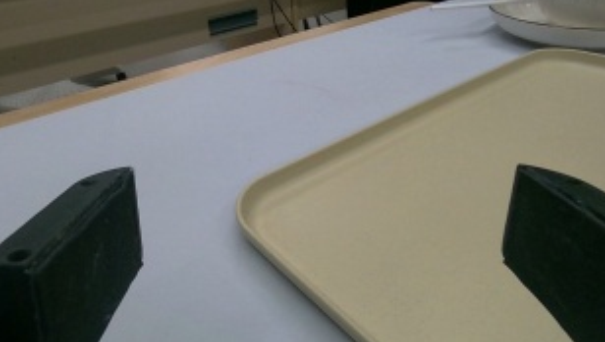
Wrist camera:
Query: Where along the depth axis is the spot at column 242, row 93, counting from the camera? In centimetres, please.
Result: Roughly 39.0 centimetres.
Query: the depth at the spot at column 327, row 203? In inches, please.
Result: Approximately 9.7 inches.
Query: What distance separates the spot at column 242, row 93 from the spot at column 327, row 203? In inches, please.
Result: About 7.2 inches.
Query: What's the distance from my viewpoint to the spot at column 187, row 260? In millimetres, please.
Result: I'd estimate 212 millimetres.
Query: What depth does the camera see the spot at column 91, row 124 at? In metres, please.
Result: It's 0.346 metres away.
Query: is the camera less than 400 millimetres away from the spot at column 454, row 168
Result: yes
